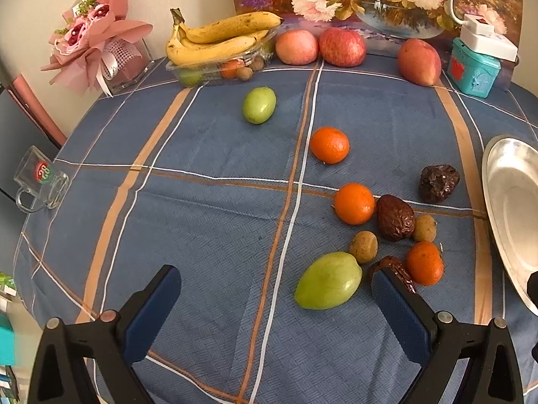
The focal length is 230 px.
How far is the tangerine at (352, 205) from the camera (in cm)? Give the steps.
True size ≈ 3.4 cm
Endpoints: (342, 220), (366, 187)
Size in the image = √((366 - 342)² + (220 - 187)²) = 41 px
Distance = focal length × true size / size in the image = 230 × 3.4 / 41 = 19.1 cm
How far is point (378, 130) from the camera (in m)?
0.24
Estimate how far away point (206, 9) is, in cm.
37.8
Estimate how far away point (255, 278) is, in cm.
18.7
